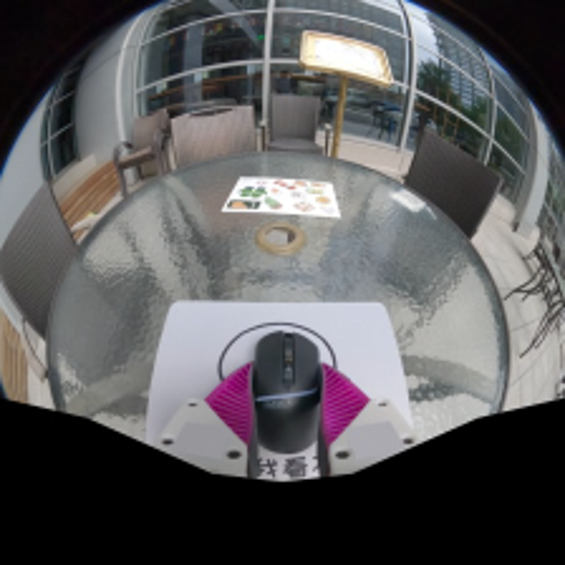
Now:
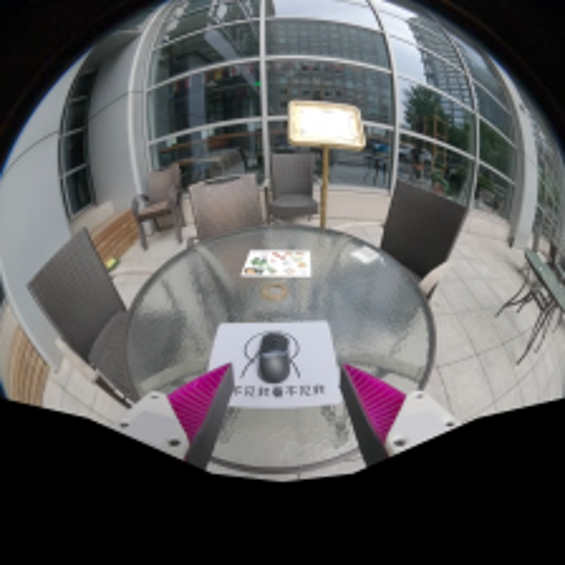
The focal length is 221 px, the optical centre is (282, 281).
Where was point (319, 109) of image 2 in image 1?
[337, 42]
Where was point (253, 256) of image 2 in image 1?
[243, 184]
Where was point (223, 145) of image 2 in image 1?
[218, 91]
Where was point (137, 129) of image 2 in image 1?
[126, 80]
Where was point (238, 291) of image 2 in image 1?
[217, 236]
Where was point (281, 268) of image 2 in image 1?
[289, 202]
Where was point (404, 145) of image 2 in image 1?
[418, 106]
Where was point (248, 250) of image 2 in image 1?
[237, 179]
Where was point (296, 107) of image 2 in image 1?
[310, 37]
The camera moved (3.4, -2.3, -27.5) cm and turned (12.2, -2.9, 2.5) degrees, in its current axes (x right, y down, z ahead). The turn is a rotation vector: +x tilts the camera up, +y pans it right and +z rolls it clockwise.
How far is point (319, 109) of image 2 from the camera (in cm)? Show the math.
In image 1: (337, 42)
Lens distortion: too large to triangulate
Depth ≈ 98.4 cm
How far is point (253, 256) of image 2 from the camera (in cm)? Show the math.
In image 1: (243, 184)
Lens distortion: too large to triangulate
Depth ≈ 78.0 cm
